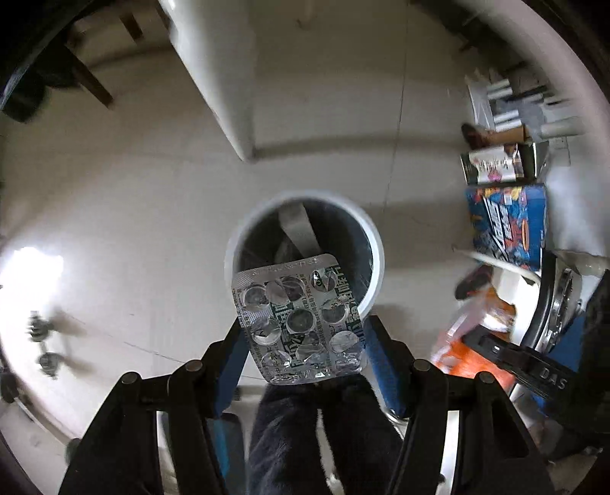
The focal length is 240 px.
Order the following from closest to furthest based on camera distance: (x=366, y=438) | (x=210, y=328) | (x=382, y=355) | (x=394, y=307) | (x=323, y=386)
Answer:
(x=382, y=355), (x=366, y=438), (x=323, y=386), (x=210, y=328), (x=394, y=307)

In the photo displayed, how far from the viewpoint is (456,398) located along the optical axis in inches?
2.39

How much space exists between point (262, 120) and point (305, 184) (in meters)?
0.21

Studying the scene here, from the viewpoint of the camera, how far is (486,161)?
535 millimetres

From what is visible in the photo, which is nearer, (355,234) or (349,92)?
(355,234)

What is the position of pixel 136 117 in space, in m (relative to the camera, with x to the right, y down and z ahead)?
(-0.498, -0.411, 0.447)

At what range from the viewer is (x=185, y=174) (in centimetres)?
51.0

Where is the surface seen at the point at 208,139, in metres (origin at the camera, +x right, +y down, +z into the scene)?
(-0.252, -0.304, 0.507)

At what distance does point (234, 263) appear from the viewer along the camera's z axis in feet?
1.02

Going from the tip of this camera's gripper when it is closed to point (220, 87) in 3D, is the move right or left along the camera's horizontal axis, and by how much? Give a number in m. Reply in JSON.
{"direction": "left", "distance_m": 0.085}

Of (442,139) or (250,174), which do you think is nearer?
(250,174)

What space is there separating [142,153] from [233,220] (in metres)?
0.34

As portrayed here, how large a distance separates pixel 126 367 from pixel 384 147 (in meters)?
1.08

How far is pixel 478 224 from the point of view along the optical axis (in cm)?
65.0

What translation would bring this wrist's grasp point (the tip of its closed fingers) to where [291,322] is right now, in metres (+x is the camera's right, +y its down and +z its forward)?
(-0.006, -0.004, -0.026)

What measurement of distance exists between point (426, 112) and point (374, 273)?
64.4 centimetres

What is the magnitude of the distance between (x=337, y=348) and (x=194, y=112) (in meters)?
0.66

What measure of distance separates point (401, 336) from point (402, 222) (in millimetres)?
374

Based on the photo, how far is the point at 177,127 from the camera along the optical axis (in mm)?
483

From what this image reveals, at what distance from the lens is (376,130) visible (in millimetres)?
579

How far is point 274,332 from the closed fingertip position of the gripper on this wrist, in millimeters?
30

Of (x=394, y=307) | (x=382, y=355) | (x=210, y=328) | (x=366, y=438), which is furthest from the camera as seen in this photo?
(x=394, y=307)

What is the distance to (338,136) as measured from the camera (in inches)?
22.20

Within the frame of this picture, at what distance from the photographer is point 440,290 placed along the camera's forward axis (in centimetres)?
70.0

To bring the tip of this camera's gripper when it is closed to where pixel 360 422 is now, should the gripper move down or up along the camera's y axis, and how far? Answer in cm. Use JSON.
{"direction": "down", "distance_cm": 30.5}

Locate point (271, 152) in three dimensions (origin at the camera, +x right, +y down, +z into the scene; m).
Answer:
(-0.087, -0.266, 0.542)

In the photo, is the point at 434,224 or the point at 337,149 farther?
the point at 434,224
